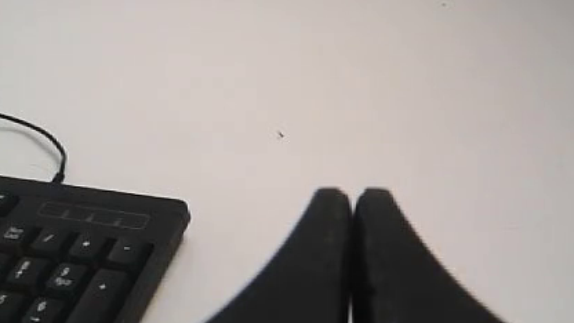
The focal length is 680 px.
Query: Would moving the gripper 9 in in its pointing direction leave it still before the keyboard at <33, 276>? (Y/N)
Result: N
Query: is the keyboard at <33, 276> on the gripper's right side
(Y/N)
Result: N
